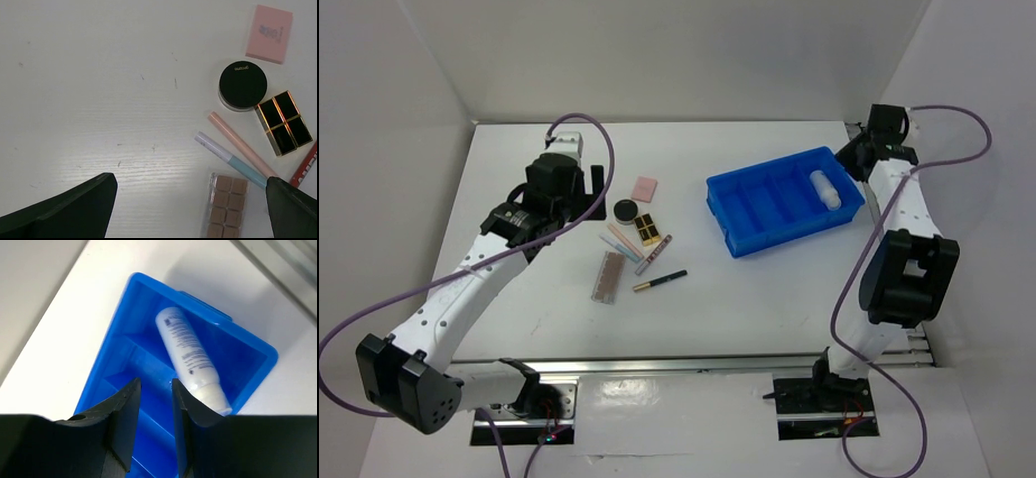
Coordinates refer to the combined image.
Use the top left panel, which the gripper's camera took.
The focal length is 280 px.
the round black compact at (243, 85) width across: 0.06 m
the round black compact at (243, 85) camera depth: 0.36 m
